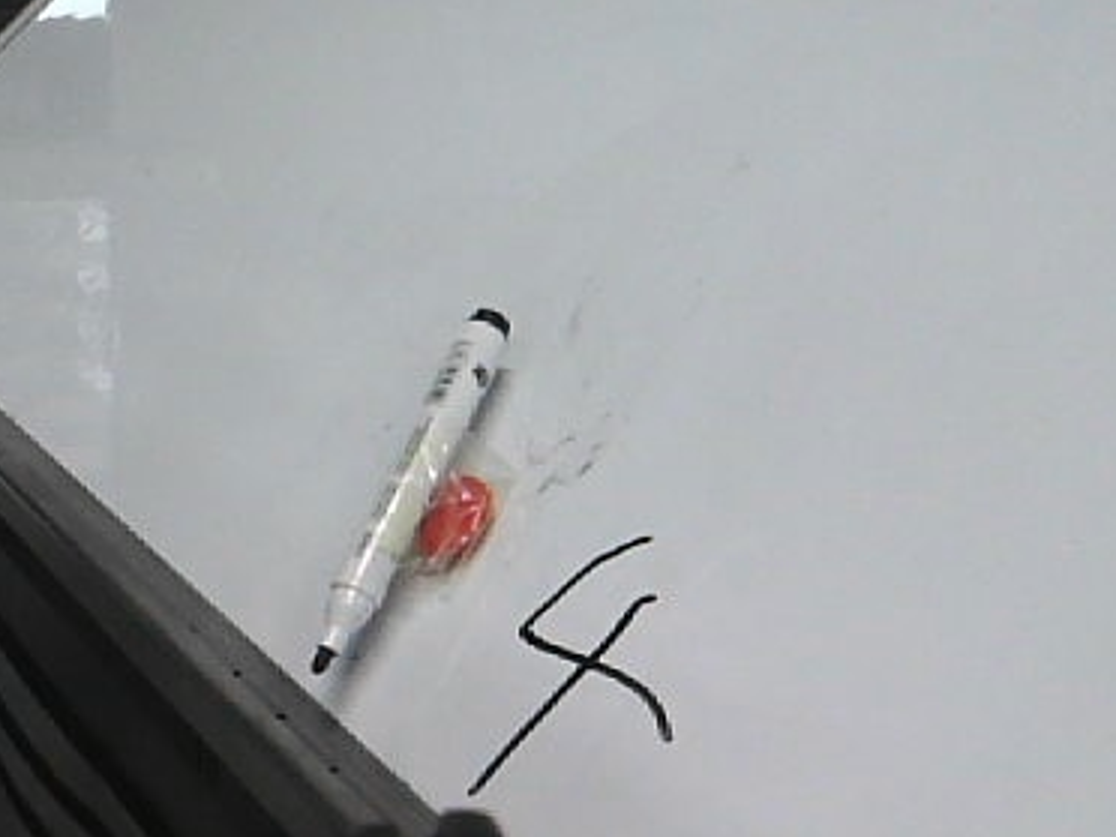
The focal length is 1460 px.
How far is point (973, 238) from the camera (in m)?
0.391
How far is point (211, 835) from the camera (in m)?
0.528
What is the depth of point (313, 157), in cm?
63.1
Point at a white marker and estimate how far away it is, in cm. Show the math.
Location: (358, 592)
Opposite edges: (317, 674), (497, 314)
Apparent span = √((497 - 317)² + (674 - 314)²) = 402 px
Physical span ≈ 12.9 cm
Depth = focal length × physical span / apparent span = 1460 × 12.9 / 402 = 46.9 cm
